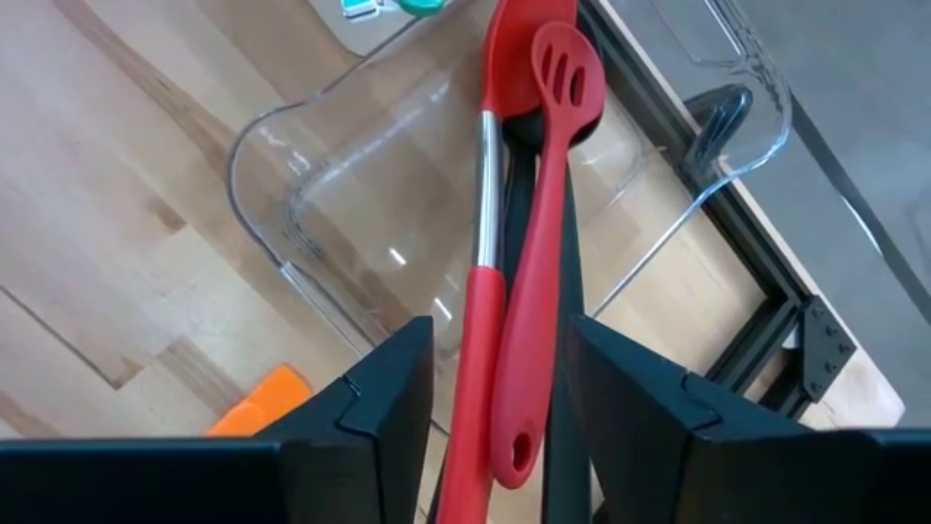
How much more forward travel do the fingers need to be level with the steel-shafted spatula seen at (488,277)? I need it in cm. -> Close to 9.2cm.
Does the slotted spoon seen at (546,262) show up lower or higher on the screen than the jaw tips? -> In the picture, the slotted spoon seen at (546,262) appears higher than the jaw tips.
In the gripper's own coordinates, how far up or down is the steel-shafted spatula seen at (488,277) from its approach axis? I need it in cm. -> Go 2.3cm down.
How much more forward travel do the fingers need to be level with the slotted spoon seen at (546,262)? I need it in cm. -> Close to 10.6cm.
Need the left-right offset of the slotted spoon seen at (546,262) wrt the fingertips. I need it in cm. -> Looks like 2.7cm right.
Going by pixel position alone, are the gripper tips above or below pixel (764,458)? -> In the picture, the gripper tips are above pixel (764,458).
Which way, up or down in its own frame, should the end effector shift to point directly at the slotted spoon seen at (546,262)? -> It's down.
